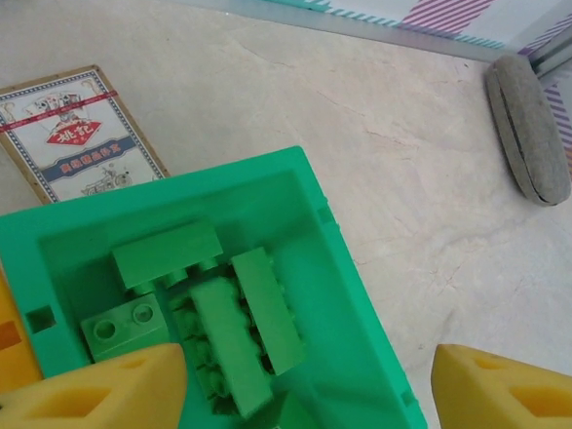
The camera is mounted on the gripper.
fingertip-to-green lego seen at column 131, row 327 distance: 11 centimeters.
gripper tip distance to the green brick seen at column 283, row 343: 11 centimeters.
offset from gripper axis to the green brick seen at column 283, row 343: Left by 1 centimeter, down by 7 centimeters.
